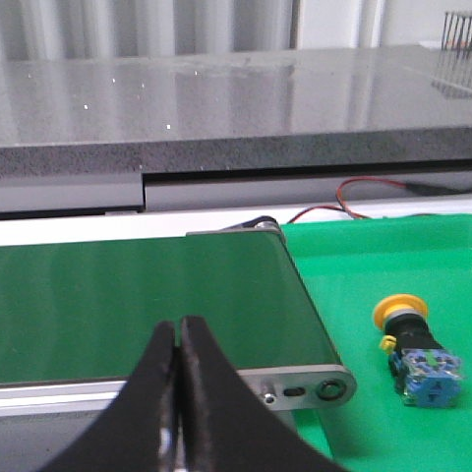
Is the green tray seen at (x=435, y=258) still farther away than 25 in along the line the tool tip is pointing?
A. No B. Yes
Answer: A
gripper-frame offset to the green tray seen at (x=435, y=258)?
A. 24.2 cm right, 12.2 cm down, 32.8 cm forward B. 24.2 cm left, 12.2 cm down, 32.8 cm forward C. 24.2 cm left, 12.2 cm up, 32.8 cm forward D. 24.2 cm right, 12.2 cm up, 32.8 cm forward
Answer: A
